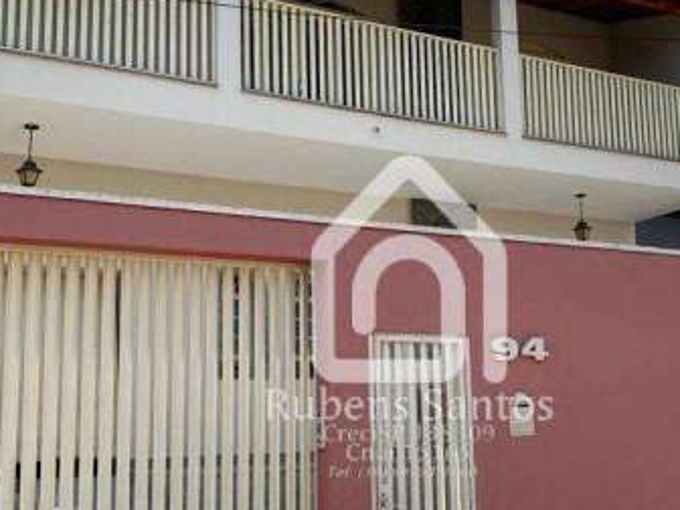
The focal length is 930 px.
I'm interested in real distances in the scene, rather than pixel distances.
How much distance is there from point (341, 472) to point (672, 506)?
9.97 ft

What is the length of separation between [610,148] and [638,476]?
5.49m

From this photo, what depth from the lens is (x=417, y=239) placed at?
658 centimetres

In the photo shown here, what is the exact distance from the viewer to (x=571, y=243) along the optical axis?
23.8ft

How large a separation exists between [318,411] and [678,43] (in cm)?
921

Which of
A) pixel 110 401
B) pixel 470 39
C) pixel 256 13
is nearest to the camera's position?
pixel 110 401

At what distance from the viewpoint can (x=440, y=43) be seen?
1094cm

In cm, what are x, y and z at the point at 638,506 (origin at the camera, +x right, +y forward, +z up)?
(236, 716, -200)

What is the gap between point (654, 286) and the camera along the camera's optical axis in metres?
7.62

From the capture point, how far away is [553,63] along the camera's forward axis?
11489 mm

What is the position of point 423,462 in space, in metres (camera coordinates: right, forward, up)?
(0.59, 6.39, -1.44)

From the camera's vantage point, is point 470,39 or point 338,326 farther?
point 470,39

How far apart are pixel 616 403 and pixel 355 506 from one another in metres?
2.47

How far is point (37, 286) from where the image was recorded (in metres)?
5.64

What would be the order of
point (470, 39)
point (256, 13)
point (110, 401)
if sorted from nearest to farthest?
point (110, 401), point (256, 13), point (470, 39)

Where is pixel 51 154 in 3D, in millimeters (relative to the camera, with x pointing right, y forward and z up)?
(-3014, 10003, 1050)

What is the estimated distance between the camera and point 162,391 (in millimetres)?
5841

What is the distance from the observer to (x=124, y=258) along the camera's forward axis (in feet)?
19.3

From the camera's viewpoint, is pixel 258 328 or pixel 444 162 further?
pixel 444 162

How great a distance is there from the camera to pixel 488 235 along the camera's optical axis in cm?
685

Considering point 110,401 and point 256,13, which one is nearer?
point 110,401

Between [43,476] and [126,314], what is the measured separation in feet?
3.47

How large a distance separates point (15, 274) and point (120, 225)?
66 centimetres
